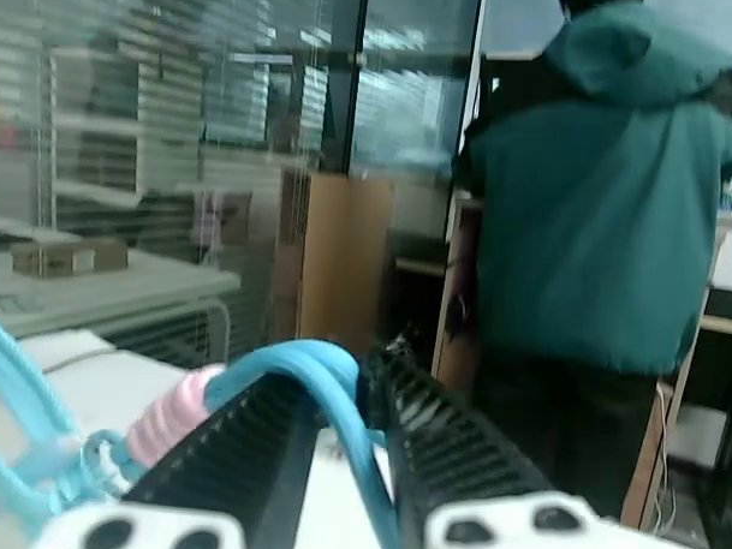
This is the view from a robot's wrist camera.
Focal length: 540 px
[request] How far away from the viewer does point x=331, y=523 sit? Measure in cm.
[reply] 47.3 cm
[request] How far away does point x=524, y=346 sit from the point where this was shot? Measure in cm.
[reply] 102.6 cm
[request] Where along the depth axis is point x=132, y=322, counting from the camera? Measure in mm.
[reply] 1019 mm
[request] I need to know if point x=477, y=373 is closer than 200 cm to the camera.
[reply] Yes
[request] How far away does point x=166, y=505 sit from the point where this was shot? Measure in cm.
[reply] 8.0 cm
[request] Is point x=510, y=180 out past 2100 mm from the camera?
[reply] No
